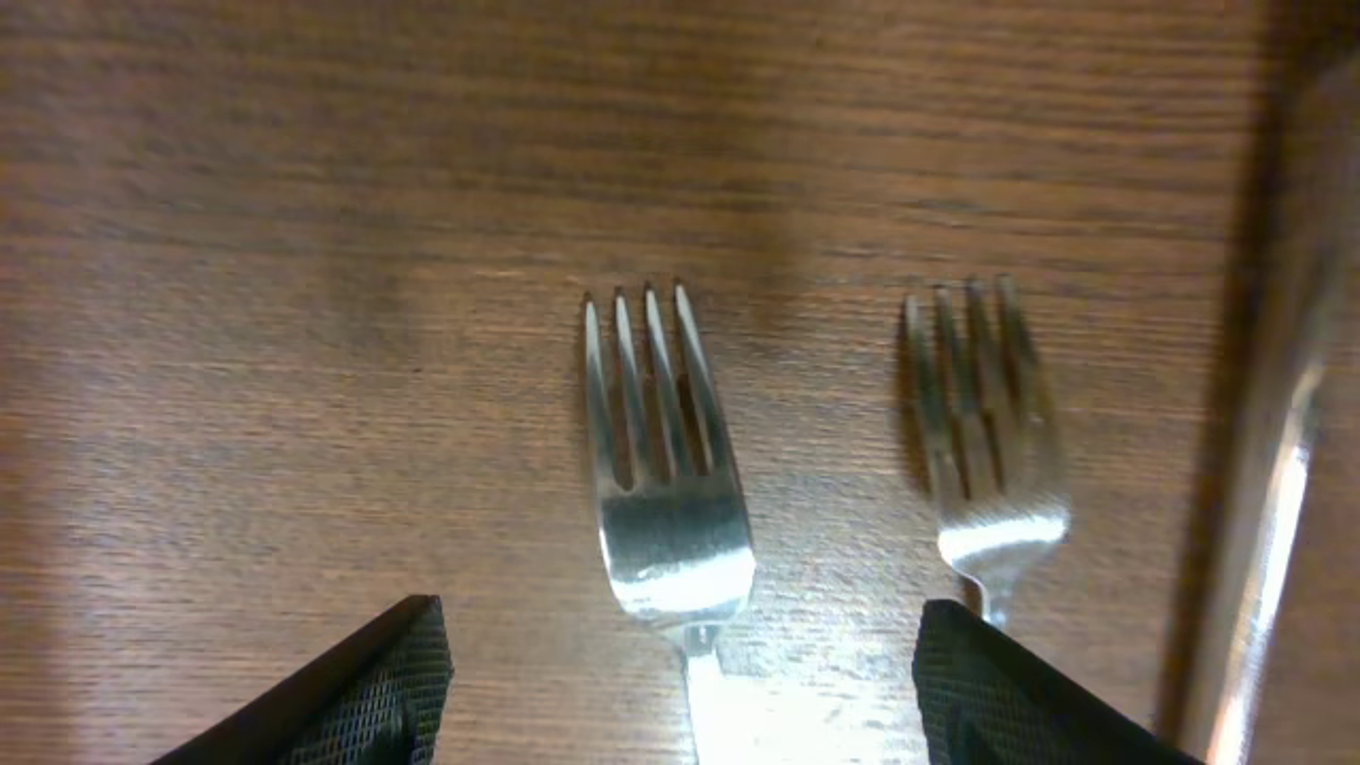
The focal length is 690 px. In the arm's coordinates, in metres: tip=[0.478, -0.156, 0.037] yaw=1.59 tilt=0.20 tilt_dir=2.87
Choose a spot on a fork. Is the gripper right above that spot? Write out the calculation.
Fork: pixel (672, 519)
Spot straight below the gripper: (664, 545)
Error right in the picture: about 0.001 m
Error up in the picture: about 0.004 m
Picture right, in the arm's axes = (cos(yaw), sin(yaw)) = (cos(1.59), sin(1.59)) = (-0.019, 1.000)
Picture up, in the arm's axes = (-sin(yaw), cos(yaw)) = (-1.000, -0.019)
Move = error right * picture right + error up * picture up = 0.001 * (-0.019, 1.000) + 0.004 * (-1.000, -0.019) = (-0.004, 0.001) m
Target = tip + move = (0.478, -0.156) + (-0.004, 0.001) = (0.474, -0.155) m
Distance to move = sqrt((-0.004)^2 + 0.001^2) = 0.004 m
Lined up (within 0.02 m)? 0.004 < 0.02, so yes
